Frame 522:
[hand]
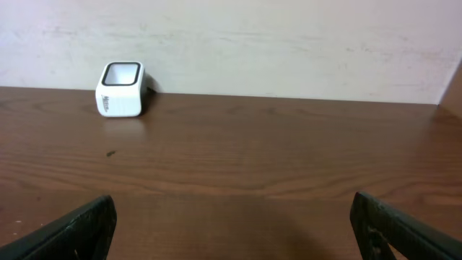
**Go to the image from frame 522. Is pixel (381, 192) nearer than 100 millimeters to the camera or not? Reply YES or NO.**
NO

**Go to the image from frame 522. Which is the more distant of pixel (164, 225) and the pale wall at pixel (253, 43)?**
pale wall at pixel (253, 43)

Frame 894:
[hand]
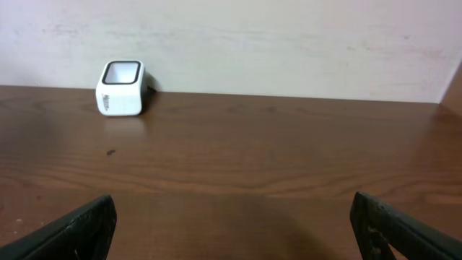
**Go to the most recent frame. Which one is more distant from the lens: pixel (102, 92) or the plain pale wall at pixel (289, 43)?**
plain pale wall at pixel (289, 43)

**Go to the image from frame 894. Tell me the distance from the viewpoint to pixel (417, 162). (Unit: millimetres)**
394

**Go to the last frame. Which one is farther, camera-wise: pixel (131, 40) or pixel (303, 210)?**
pixel (131, 40)

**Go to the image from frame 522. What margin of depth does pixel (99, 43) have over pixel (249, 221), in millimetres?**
267

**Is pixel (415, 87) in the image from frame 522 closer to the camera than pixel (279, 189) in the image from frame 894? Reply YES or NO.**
NO

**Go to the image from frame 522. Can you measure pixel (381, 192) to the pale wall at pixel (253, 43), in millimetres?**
395

